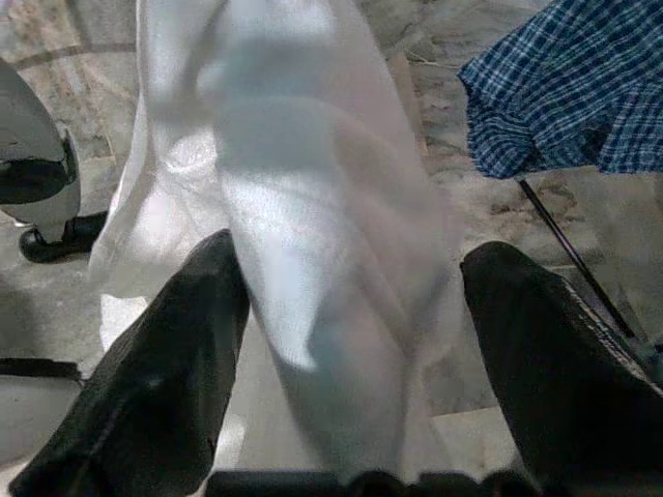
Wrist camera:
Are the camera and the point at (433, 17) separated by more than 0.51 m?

yep

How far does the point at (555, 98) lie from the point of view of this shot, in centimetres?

44.3 cm

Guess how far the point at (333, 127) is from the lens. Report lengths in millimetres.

80 mm

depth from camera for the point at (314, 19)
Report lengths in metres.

0.089 m

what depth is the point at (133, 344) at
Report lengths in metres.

0.064 m

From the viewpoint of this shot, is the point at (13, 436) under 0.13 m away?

nope

